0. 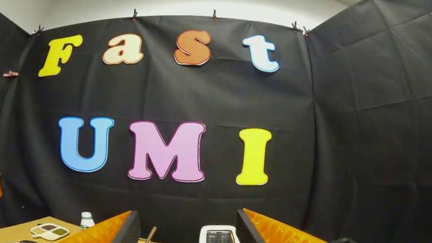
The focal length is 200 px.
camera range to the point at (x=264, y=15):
128.7 cm.
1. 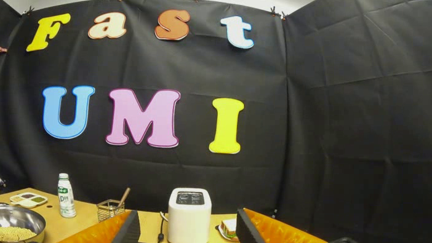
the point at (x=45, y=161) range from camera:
73.7 cm.
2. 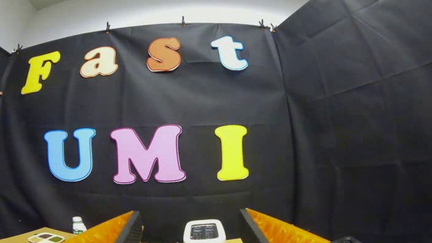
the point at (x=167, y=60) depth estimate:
106.1 cm.
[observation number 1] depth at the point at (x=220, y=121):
101.2 cm.
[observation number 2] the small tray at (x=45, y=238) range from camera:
51.6 cm.
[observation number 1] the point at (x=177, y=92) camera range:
98.0 cm.
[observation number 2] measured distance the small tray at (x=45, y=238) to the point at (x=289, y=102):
159.5 cm.
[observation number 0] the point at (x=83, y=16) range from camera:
108.9 cm.
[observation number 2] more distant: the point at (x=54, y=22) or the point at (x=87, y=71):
The point at (x=54, y=22).
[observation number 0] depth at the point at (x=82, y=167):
78.9 cm.
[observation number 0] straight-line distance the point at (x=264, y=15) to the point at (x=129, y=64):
107.8 cm.
